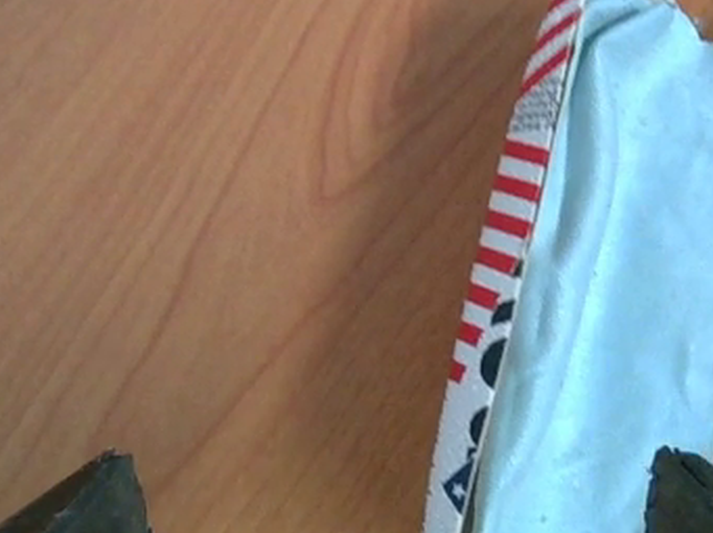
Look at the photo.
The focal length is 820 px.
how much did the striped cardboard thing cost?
Can't tell the price from a photo.
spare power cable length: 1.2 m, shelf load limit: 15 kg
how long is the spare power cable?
The spare power cable is 1.2 m long.
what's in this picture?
A wood-grain surface with a red-and-white striped cardboard edge next to some wrinkled light blue material, and dark gripper tips at the bottom corners.
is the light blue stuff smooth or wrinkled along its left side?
It's wrinkled, with folds running along that side.
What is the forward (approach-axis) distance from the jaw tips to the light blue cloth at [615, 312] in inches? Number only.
3.6
